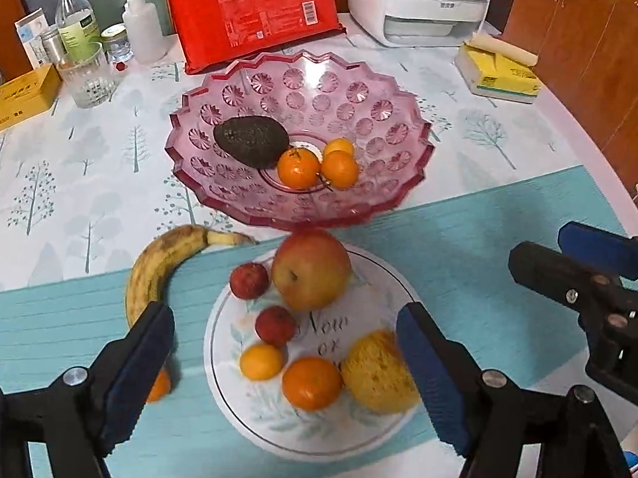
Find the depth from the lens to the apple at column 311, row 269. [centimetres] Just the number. 26.5
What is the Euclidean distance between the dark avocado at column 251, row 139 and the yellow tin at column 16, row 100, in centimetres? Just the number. 47.1
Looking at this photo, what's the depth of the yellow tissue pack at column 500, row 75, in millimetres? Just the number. 441
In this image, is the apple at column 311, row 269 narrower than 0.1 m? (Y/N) Y.
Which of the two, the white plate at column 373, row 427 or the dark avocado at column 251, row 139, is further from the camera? dark avocado
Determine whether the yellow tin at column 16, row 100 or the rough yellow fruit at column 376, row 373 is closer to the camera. rough yellow fruit
